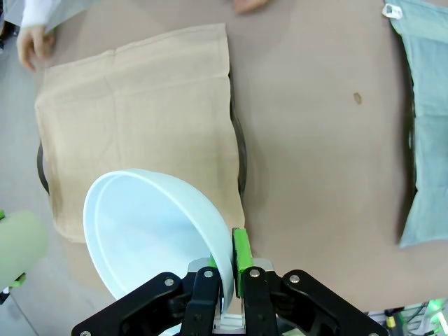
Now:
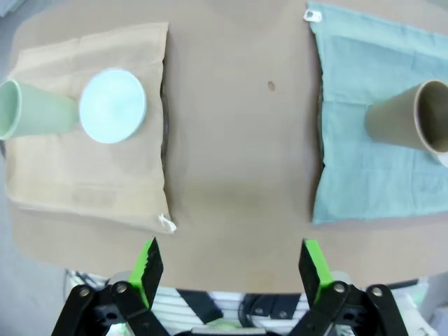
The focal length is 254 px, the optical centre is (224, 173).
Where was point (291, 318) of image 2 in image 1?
hidden
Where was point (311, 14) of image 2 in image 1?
[390, 9]
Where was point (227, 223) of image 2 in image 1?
[312, 252]
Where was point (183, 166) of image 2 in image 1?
[262, 197]
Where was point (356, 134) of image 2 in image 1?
[443, 149]
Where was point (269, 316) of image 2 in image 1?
hidden
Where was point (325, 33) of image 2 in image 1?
[410, 34]
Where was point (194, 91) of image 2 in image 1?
[270, 108]
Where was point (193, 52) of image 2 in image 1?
[262, 60]
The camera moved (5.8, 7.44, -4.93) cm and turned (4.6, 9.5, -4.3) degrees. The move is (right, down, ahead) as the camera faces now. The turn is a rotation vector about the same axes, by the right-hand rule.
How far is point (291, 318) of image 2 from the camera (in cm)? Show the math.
In image 1: hidden, so can't triangulate
Depth ≈ 57.1 cm
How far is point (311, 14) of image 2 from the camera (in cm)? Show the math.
In image 1: (390, 9)
Lens distortion: too large to triangulate
Depth ≈ 35.3 cm
